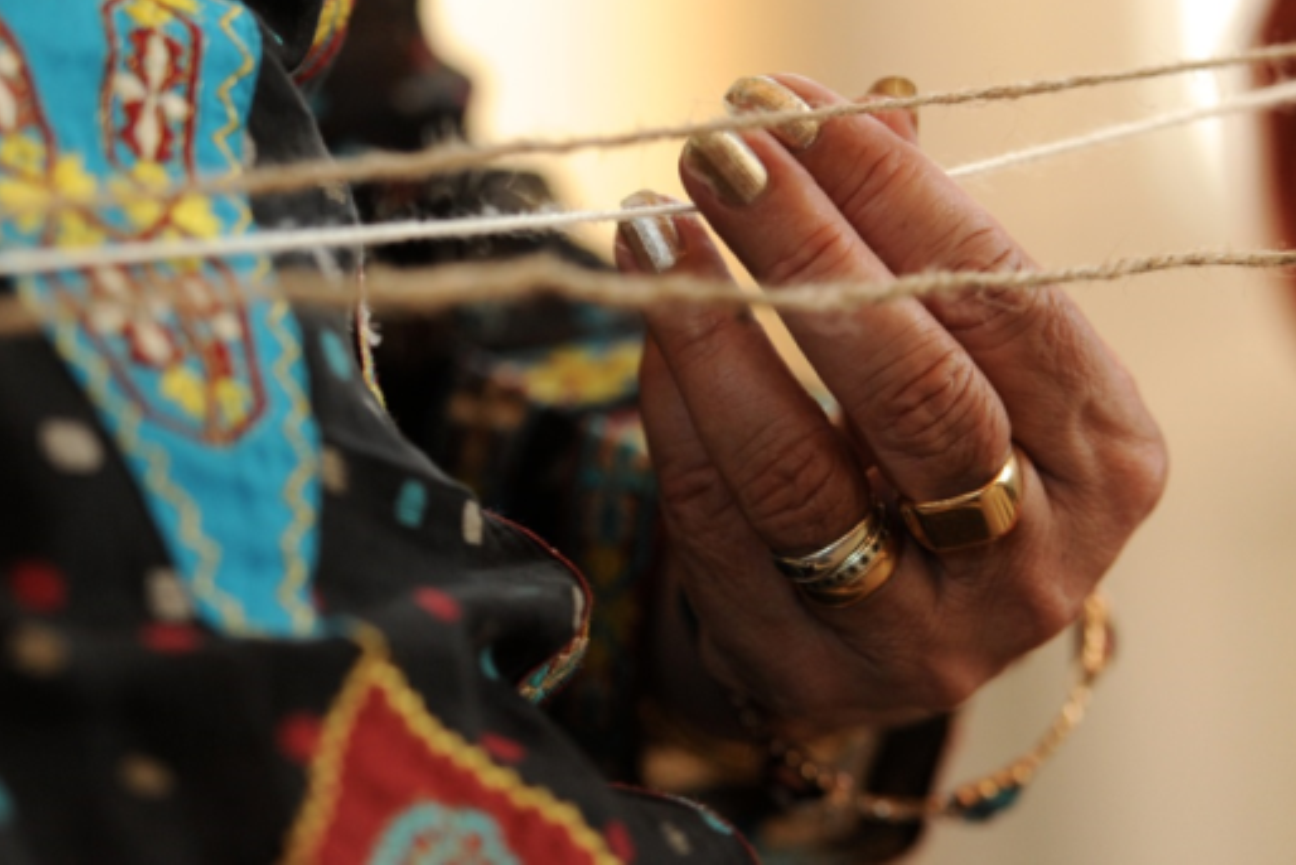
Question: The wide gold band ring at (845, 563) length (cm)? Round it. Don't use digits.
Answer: two centimetres

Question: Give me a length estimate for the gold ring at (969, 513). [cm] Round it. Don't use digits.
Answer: two centimetres

